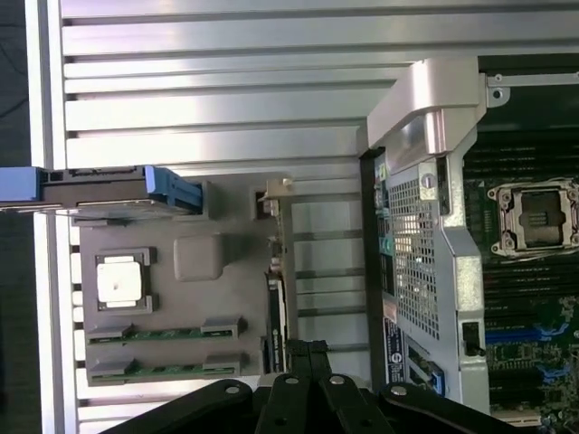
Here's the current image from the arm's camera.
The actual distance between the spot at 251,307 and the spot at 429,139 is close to 0.233 meters.
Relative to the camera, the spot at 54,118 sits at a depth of 0.370 meters.
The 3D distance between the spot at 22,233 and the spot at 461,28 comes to 1.396 meters.
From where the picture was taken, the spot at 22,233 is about 1.205 meters away.
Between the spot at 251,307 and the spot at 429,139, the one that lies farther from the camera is the spot at 251,307.
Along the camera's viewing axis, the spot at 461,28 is 0.384 meters out.
